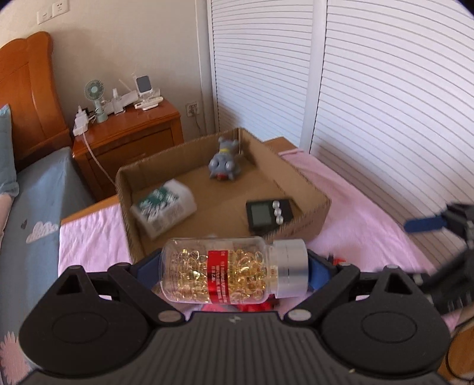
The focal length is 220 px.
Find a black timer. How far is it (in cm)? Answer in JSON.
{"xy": [265, 215], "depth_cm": 32.5}
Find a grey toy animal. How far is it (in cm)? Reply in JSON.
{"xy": [222, 166], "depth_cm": 38.4}
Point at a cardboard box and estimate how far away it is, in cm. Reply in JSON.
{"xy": [267, 177], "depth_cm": 40.0}
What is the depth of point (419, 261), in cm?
26.0
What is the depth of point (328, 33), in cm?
43.1
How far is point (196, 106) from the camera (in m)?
1.279
